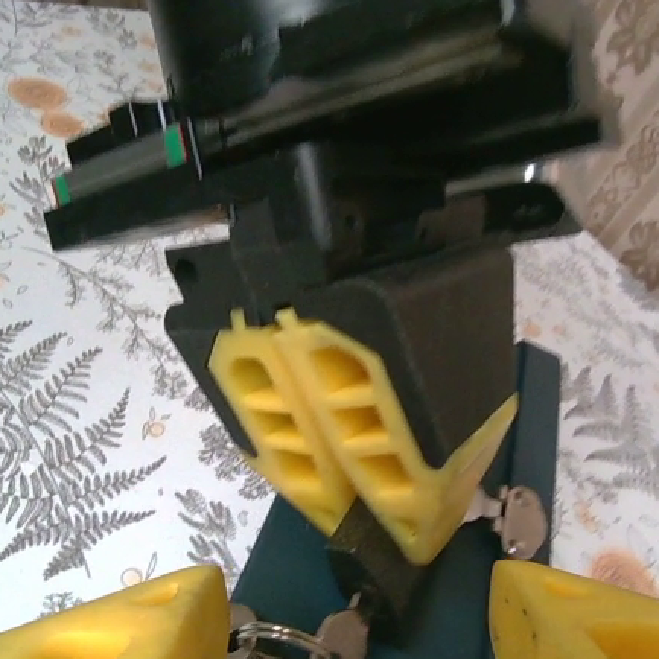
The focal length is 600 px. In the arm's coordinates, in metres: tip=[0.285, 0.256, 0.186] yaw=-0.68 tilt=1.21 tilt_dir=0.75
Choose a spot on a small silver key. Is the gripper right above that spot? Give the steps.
Small silver key: at (343, 632)
Where the gripper would land: (306, 650)
Error right in the image ≈ 0.007 m
Error up in the image ≈ 0.004 m
Image right, in the arm's axes = (cos(yaw), sin(yaw)) = (cos(-0.68), sin(-0.68)) = (0.778, -0.629)
Image up, in the arm's axes = (-sin(yaw), cos(yaw)) = (0.629, 0.778)
Move = error right × image right + error up × image up = 0.007 × (0.778, -0.629) + 0.004 × (0.629, 0.778) = (0.008, -0.001) m
New position = tip + move = (0.285, 0.256) + (0.008, -0.001) = (0.293, 0.255) m
Length of the move = √(0.008² + (-0.001)²) = 0.008 m
Lined up (within 0.02 m)? 0.008 < 0.02, so yes
